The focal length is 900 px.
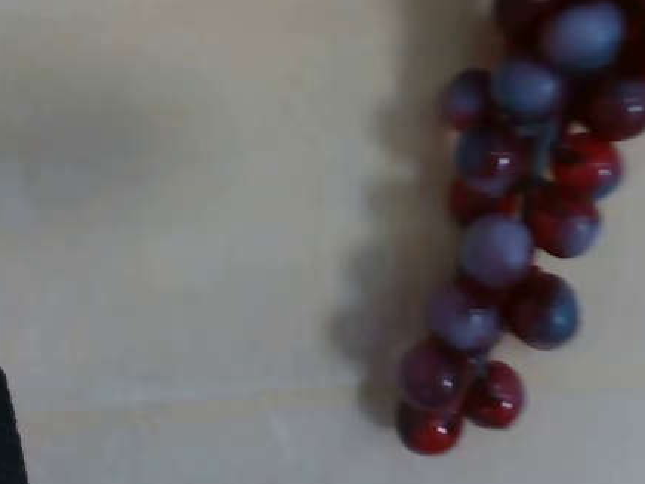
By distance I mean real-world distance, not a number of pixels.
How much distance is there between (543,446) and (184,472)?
0.336ft

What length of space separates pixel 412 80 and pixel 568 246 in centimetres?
6.5

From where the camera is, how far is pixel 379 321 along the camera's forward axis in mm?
255

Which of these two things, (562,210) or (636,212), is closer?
(562,210)

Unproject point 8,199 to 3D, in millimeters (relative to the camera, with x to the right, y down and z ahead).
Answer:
(-84, -12, 245)

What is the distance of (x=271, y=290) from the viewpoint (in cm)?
25.2

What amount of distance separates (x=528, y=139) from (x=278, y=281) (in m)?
0.078

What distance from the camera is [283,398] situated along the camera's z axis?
25.5 cm

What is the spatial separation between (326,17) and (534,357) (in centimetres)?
11.3

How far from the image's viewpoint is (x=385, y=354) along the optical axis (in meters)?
0.256

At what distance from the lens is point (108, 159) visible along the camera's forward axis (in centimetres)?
24.6

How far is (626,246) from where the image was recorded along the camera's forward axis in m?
0.259

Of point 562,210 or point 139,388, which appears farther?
point 139,388

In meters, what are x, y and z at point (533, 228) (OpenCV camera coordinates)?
(0.053, -0.003, 0.226)

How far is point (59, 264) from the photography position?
0.247 metres

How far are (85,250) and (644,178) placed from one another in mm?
158

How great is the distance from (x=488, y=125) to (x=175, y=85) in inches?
3.35

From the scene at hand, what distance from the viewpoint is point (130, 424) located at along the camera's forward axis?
25.2 centimetres

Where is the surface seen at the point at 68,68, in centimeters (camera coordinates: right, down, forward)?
(-6.7, -4.6, 24.3)

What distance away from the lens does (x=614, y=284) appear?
0.259 metres
